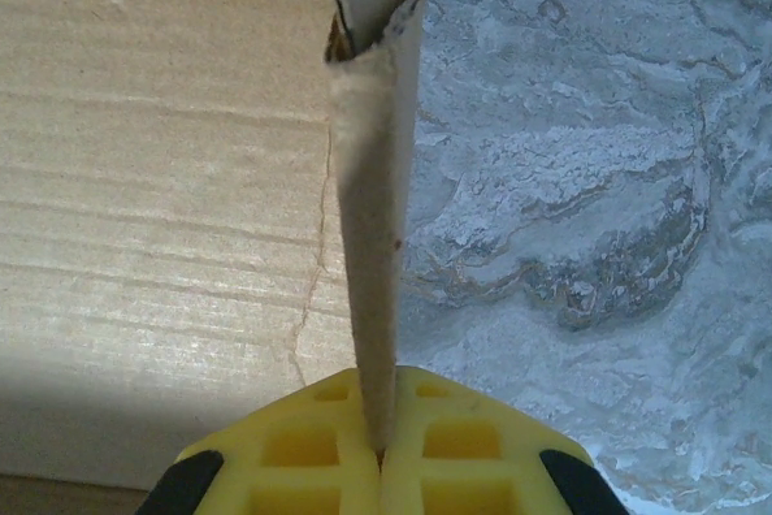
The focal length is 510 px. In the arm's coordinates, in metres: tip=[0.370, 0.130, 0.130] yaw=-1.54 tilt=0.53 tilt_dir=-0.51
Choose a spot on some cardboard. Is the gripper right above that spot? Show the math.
Cardboard: at (178, 98)
Where the gripper would land: (307, 310)
Error right in the image ≈ -0.041 m
Error up in the image ≈ 0.070 m
Image right, in the arm's axes = (cos(yaw), sin(yaw)) = (cos(-1.54), sin(-1.54)) = (0.031, -1.000)
Image up, in the arm's axes = (-sin(yaw), cos(yaw)) = (1.000, 0.031)
Move = error right · image right + error up · image up = -0.041 · (0.031, -1.000) + 0.070 · (1.000, 0.031) = (0.069, 0.043) m
Target = tip + move = (0.370, 0.130) + (0.069, 0.043) = (0.439, 0.173) m
Distance to move = √(0.069² + 0.043²) = 0.081 m
Lined up (within 0.02 m)? 0.081 ≥ 0.02, so no
